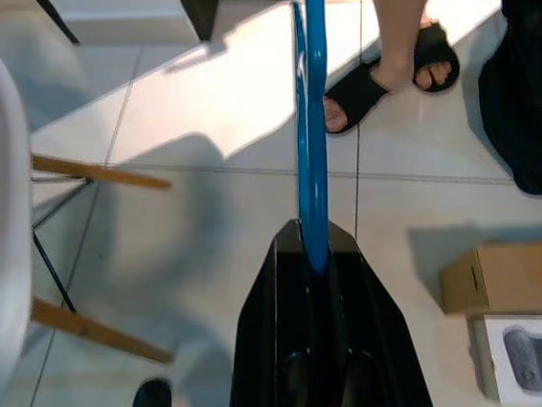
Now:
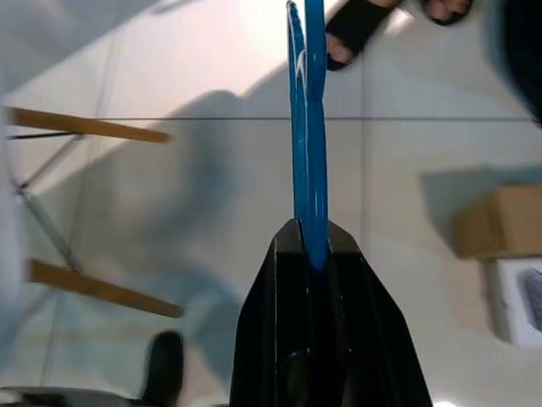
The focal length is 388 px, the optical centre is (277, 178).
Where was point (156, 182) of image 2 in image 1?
[156, 228]
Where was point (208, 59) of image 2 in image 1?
[212, 115]
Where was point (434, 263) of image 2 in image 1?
[421, 318]
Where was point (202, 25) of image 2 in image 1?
[208, 83]
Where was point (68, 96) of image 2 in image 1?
[78, 143]
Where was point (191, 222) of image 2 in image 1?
[186, 268]
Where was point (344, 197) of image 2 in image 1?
hidden
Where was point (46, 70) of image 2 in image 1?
[60, 118]
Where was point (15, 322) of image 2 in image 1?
[17, 357]
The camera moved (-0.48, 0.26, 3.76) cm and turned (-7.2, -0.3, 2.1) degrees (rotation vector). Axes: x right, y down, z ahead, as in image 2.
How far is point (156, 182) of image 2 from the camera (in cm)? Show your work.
Match in image 1: (156, 228)
Lens distortion: small
Without the rotation = (156, 228) rotated by (7.2, 0.3, -2.1) degrees = (160, 183)
Parallax in x = 160 − 156 = 4 px, too small to triangulate
Estimated depth ≈ 78.9 cm
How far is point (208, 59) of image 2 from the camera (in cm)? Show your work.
Match in image 1: (212, 115)
Lens distortion: small
Without the rotation = (212, 115) rotated by (7.2, 0.3, -2.1) degrees = (209, 66)
Parallax in y = 66 − 59 = 7 px, too small to triangulate
Estimated depth ≈ 83.3 cm
